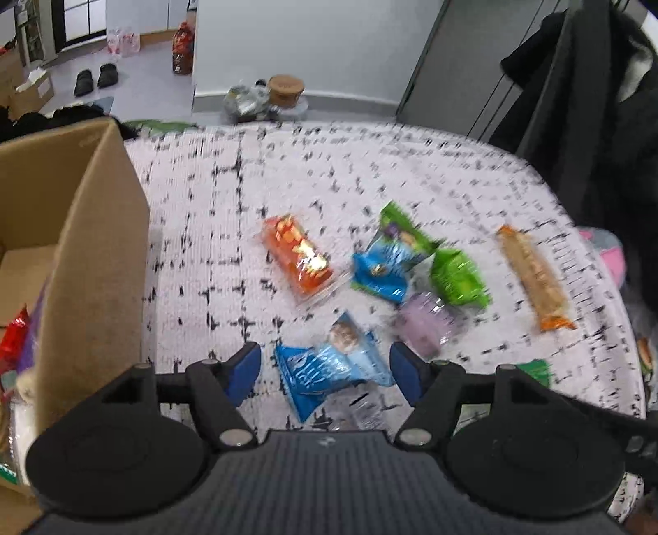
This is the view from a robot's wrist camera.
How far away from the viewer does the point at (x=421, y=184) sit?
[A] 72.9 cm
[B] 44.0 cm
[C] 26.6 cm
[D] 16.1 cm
[C] 26.6 cm
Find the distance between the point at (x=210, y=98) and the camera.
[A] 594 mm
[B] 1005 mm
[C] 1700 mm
[B] 1005 mm
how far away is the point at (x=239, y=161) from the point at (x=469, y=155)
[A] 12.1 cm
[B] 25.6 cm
[B] 25.6 cm
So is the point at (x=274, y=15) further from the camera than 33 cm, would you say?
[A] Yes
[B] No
[A] Yes
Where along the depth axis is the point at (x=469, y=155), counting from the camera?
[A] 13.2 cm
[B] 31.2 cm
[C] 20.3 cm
[B] 31.2 cm
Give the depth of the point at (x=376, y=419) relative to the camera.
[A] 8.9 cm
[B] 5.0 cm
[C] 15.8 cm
[C] 15.8 cm
